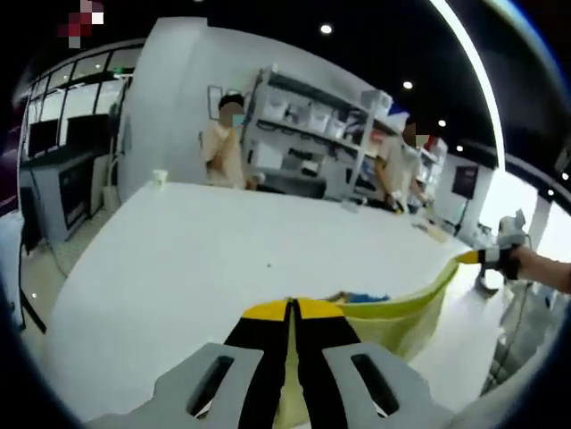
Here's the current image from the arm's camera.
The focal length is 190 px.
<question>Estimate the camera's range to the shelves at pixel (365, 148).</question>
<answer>240.6 cm</answer>
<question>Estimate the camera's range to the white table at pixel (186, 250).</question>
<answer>41.1 cm</answer>
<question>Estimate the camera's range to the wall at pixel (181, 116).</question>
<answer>186.6 cm</answer>
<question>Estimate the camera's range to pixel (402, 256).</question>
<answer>69.2 cm</answer>
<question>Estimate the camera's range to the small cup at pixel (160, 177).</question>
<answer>64.7 cm</answer>
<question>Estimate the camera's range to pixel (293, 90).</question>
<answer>225.3 cm</answer>
